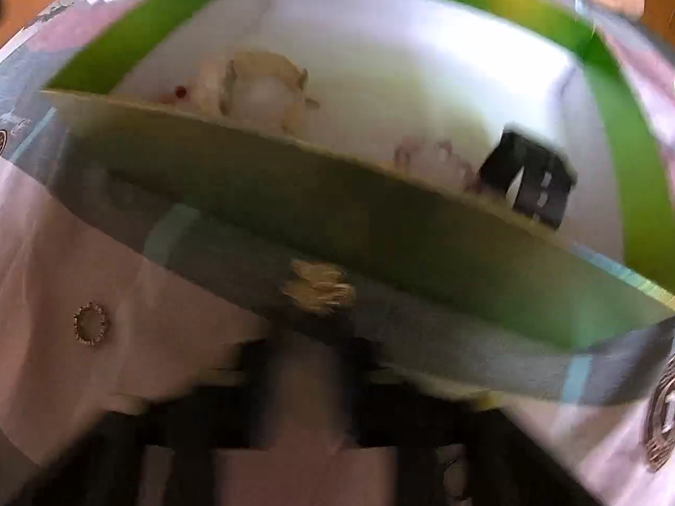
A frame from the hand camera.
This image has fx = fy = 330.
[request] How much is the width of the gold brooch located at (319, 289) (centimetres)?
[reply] 2.8 cm
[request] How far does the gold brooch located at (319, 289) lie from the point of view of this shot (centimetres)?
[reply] 13.1 cm
